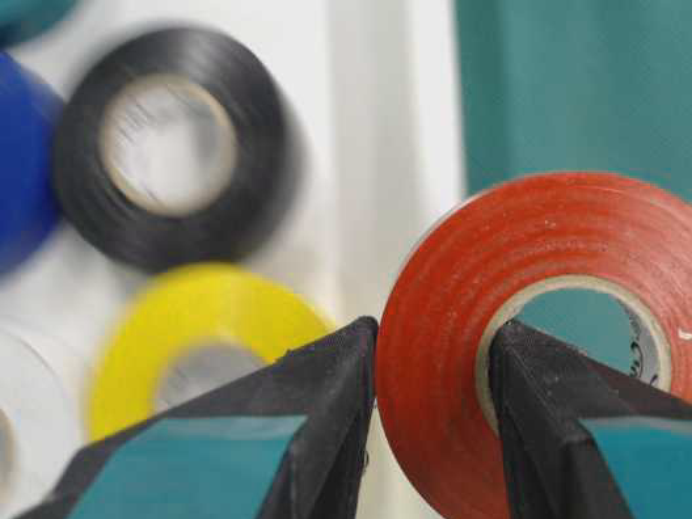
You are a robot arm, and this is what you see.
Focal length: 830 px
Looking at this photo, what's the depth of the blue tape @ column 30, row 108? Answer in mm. 230 mm
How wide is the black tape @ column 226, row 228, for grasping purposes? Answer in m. 0.067 m
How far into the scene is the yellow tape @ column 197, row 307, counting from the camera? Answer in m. 0.227 m
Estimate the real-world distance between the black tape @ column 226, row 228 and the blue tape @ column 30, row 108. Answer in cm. 6.4 cm
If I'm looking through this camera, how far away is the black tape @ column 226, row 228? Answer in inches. 9.1 in
